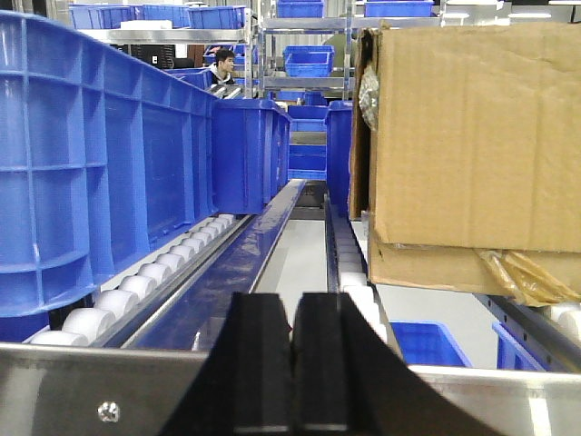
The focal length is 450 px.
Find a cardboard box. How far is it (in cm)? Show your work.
Pixel: (472, 136)
Edge pixels: (464, 26), (464, 292)
Apparent size = 292 - 26 = 266 px
Physical size: about 19.3 cm
Distance = focal length * physical size / apparent size = 450 * 19.3 / 266 = 32.7 cm
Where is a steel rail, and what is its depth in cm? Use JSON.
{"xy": [83, 376], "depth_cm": 18.9}
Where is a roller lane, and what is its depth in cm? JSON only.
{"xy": [146, 277], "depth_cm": 36.0}
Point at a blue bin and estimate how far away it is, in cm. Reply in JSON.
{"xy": [92, 154], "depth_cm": 29.5}
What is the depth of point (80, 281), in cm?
28.9
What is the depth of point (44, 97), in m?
0.250
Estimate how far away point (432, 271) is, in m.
0.342
